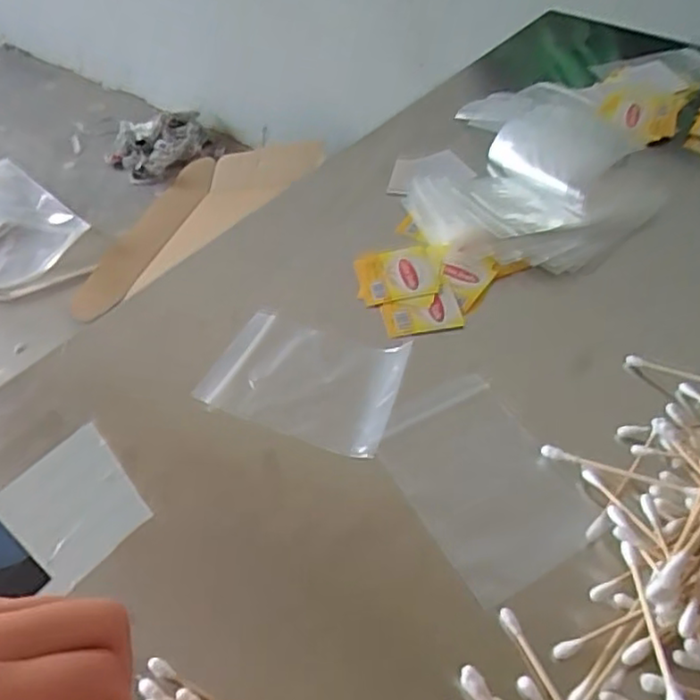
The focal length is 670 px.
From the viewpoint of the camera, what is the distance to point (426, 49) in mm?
1223

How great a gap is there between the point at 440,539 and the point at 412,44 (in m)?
1.12

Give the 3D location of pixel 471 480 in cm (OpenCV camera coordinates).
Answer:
(5.5, 5.9, 30.2)

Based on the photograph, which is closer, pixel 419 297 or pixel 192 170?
pixel 419 297

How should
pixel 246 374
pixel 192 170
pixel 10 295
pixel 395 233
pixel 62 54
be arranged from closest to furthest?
1. pixel 246 374
2. pixel 395 233
3. pixel 10 295
4. pixel 192 170
5. pixel 62 54

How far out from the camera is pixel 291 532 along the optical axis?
0.29 metres

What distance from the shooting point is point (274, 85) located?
53.43 inches

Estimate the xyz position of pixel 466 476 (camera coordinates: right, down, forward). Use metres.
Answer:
(0.053, 0.057, 0.304)

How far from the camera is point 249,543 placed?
0.29 m

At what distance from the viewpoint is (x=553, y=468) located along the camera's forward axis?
30.4cm

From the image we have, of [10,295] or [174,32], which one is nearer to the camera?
[10,295]

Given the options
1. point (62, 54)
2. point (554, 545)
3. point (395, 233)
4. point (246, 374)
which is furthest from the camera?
point (62, 54)

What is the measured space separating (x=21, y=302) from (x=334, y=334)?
2.857 feet

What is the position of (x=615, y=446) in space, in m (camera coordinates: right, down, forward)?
(0.127, 0.046, 0.322)

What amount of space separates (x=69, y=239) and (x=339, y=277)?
2.928 feet

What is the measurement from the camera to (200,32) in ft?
4.01

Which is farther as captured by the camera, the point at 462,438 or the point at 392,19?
the point at 392,19

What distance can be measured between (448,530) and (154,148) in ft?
3.92

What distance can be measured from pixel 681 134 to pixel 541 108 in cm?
11.0

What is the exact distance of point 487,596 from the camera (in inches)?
10.43

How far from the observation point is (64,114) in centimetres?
142.6

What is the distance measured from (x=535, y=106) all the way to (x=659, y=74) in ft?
0.47

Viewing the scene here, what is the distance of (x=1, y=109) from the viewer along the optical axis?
1.45 metres
